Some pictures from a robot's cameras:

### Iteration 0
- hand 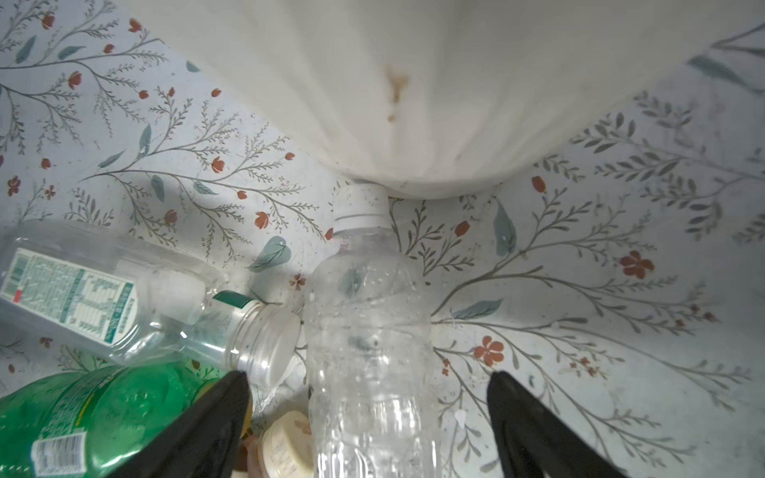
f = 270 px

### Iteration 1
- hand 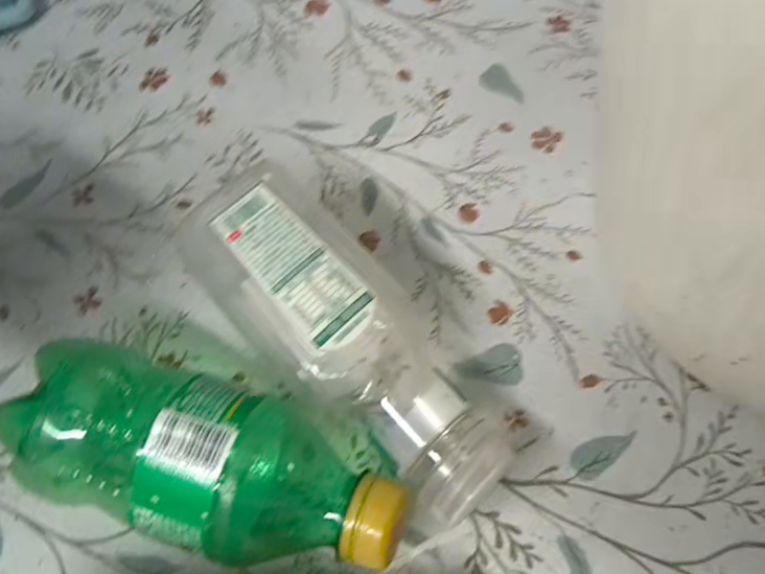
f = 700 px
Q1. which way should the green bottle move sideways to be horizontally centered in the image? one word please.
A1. right

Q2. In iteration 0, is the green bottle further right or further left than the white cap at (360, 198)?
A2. left

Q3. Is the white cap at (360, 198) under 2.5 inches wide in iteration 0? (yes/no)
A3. Yes

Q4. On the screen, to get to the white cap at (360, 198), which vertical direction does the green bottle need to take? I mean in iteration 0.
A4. up

